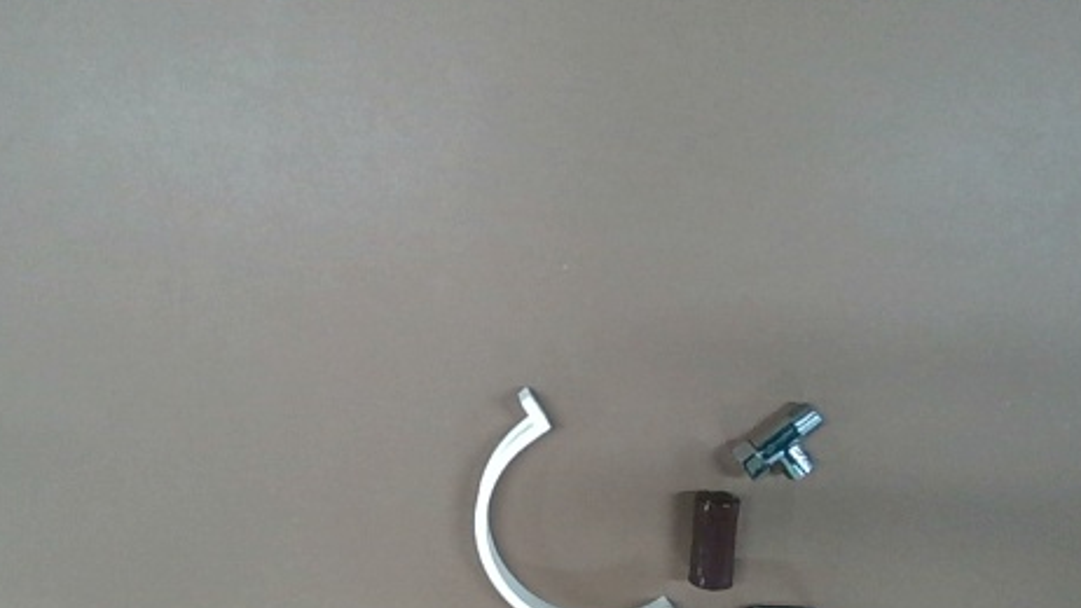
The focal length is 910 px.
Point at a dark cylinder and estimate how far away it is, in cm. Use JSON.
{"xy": [717, 508], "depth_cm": 58.6}
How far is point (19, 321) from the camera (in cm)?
61.3
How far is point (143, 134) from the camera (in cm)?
58.0
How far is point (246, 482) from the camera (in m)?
0.629
